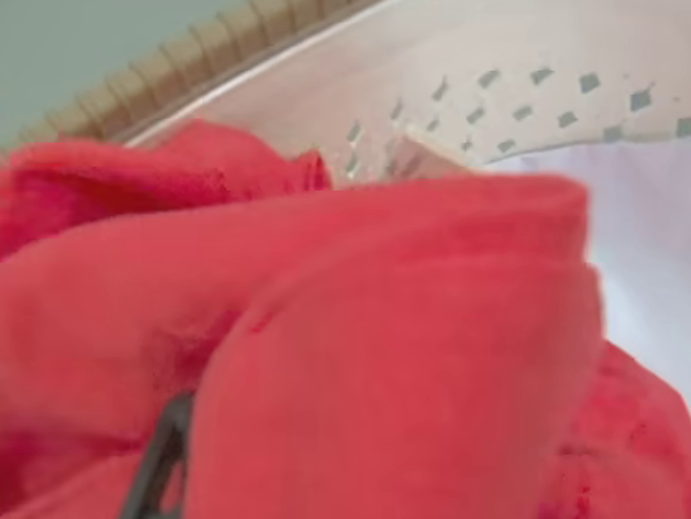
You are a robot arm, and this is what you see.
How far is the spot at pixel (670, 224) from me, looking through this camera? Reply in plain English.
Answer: 21.9cm.
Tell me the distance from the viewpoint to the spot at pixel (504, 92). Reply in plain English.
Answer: Approximately 21.1cm.
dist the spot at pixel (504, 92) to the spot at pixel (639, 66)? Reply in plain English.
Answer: 3.1cm or so.
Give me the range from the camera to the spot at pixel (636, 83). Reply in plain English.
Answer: It's roughly 20.2cm from the lens.
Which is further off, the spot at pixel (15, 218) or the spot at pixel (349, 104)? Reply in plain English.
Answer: Farther: the spot at pixel (349, 104)
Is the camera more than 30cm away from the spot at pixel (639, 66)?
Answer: Nope.
